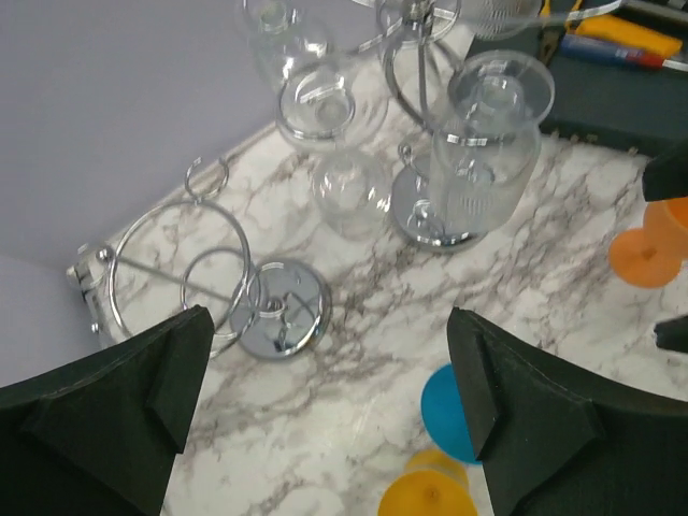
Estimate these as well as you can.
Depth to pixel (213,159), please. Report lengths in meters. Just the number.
0.705
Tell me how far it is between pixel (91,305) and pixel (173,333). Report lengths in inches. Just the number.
27.5
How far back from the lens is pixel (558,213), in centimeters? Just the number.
53.8
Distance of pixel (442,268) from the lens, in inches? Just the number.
21.9
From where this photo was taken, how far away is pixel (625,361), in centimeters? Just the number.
47.2
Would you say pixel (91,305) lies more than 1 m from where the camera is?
No.
